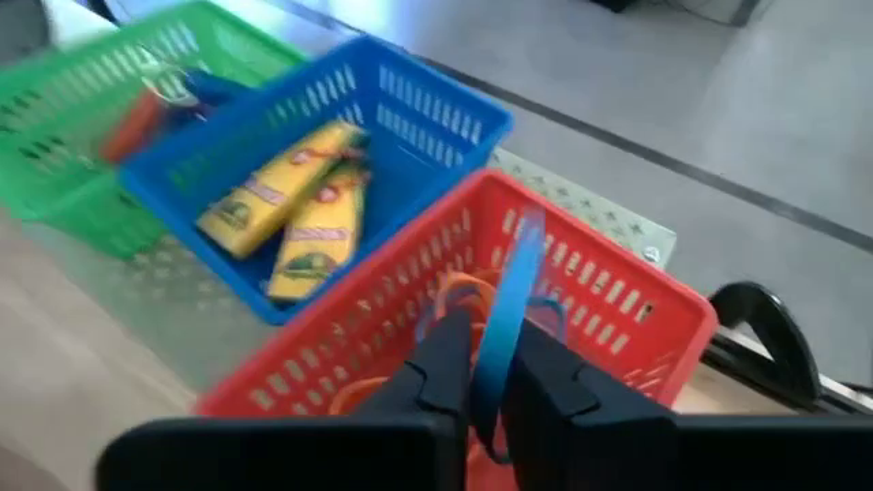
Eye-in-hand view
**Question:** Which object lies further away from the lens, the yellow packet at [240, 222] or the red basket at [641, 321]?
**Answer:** the yellow packet

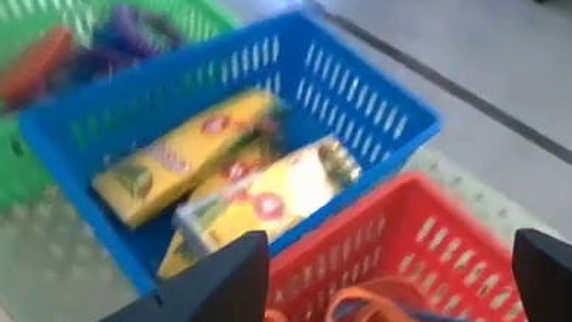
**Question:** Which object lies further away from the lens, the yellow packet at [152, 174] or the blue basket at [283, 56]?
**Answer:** the blue basket

